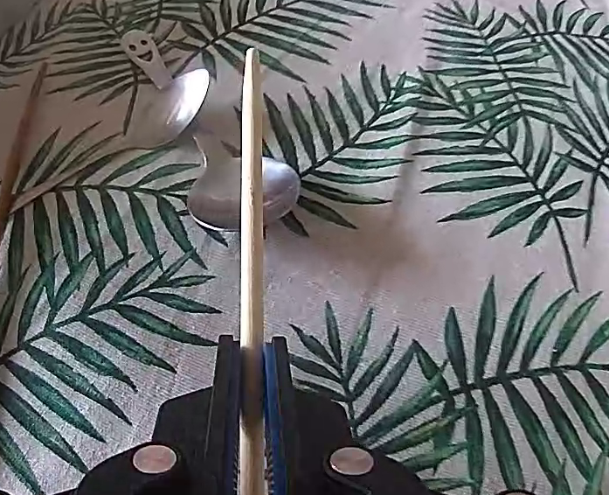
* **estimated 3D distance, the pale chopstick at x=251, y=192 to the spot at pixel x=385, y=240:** 7.7 centimeters.
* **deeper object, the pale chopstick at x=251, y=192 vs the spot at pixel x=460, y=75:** The spot at pixel x=460, y=75.
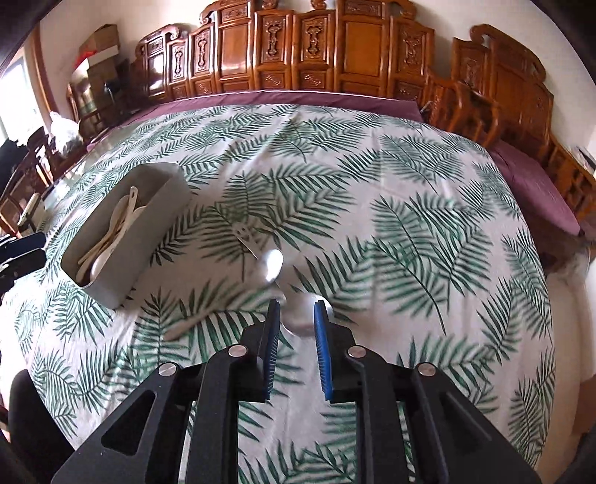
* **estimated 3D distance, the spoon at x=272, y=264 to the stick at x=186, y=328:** 10.7 centimeters.
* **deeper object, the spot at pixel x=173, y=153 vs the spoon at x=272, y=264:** The spot at pixel x=173, y=153.
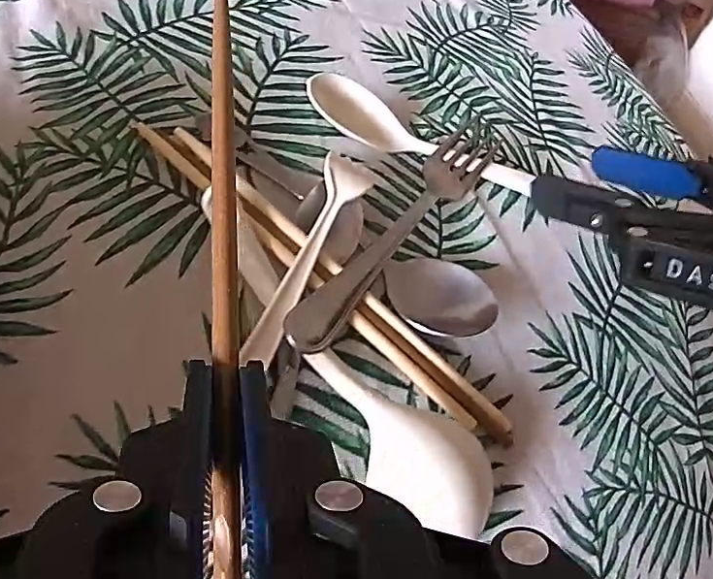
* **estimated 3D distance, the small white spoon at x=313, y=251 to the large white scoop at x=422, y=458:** 9.3 centimeters.
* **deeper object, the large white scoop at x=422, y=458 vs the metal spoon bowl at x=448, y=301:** The metal spoon bowl.
